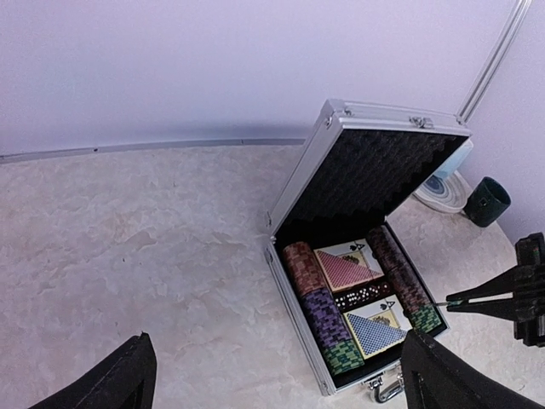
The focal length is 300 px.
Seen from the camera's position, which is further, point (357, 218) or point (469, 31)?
point (469, 31)

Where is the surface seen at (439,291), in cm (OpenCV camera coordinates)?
(27.5, 14.3, 43.1)

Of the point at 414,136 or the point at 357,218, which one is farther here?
the point at 357,218

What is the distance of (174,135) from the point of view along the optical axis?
1.764 feet

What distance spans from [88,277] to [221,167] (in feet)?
0.92

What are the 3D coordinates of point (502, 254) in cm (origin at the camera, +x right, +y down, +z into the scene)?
(51.9, 11.1, 53.6)

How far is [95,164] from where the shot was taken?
0.45 m

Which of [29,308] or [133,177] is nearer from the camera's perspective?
[29,308]

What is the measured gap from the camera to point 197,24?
0.39 m

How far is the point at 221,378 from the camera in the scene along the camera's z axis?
11.28 inches

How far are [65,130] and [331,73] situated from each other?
1.669 feet

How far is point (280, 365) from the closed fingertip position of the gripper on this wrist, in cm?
25.4

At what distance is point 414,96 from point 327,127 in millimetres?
539

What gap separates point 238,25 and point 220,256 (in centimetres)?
34.8

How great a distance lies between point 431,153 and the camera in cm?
34.1

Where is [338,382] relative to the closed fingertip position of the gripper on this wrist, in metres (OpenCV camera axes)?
(0.068, 0.138, 0.185)

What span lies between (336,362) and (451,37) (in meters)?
0.69

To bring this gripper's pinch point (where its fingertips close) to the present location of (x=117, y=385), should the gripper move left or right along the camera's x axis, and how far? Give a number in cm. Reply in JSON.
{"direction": "left", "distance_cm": 4.6}

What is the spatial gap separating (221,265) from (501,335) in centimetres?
49.5

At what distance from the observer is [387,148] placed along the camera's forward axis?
0.31m

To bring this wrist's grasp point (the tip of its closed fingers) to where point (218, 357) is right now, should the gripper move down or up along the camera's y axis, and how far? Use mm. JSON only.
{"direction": "down", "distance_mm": 118}

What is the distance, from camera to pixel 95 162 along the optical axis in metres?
0.45

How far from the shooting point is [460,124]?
0.29m

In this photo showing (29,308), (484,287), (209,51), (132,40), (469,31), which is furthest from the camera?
(469,31)

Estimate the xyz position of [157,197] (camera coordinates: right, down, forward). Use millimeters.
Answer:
(-174, -12, 432)

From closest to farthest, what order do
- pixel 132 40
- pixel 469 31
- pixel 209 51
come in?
pixel 132 40 < pixel 209 51 < pixel 469 31

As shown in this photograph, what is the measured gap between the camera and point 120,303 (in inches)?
12.31
